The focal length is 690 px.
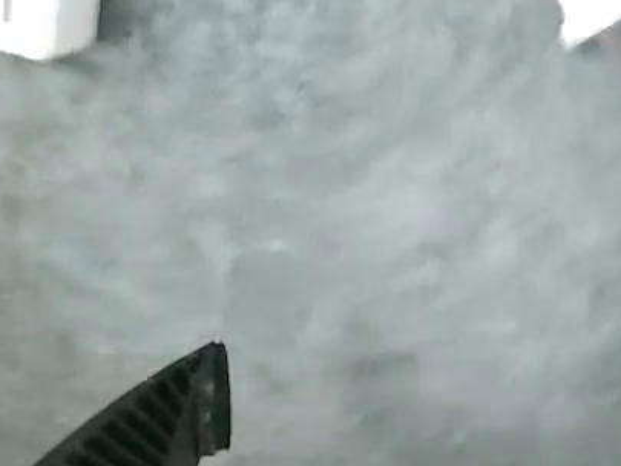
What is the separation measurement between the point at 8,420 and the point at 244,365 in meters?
0.077

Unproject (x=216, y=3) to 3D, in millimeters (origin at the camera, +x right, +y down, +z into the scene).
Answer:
(-19, -47, 143)

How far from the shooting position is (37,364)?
0.615 feet

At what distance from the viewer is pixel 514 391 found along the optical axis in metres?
0.169

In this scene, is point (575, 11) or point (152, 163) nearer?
point (575, 11)

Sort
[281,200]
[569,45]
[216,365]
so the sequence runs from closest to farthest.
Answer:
1. [216,365]
2. [569,45]
3. [281,200]

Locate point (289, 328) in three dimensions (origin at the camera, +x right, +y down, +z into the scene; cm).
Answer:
(-0.5, 2.4, 17.1)

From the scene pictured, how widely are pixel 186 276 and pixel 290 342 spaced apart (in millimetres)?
31

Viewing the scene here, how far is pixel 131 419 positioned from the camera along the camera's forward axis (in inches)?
4.02

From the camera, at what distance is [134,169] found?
0.160 metres

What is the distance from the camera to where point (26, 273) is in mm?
176

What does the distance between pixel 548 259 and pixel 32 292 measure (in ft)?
0.418

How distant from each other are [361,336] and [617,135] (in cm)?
7.1

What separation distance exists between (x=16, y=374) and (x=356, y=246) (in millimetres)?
105

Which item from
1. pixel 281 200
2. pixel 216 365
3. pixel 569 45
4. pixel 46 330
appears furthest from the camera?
pixel 46 330

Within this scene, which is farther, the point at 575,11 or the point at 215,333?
the point at 215,333

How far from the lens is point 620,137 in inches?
5.60

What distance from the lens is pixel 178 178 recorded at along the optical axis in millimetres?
159

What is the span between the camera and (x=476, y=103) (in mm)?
143

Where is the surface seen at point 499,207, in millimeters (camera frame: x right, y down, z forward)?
(41, -5, 151)

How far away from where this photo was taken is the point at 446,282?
0.524 ft

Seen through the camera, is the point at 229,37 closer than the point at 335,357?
Yes
